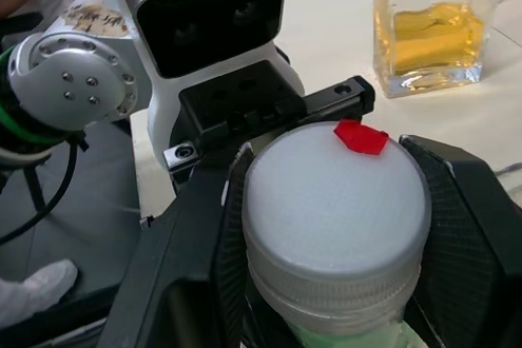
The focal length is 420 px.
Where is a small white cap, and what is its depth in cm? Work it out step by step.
Location: (337, 216)
Endpoints: (309, 329), (349, 150)
Span in the image = sqrt((349 - 309)^2 + (329 - 150)^2) = 183 px
Physical span: about 3.5 cm
Depth = focal length * physical span / span in the image = 420 * 3.5 / 183 = 8.0 cm
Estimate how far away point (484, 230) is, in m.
0.063
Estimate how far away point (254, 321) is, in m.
0.094
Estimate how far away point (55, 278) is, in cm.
101.1
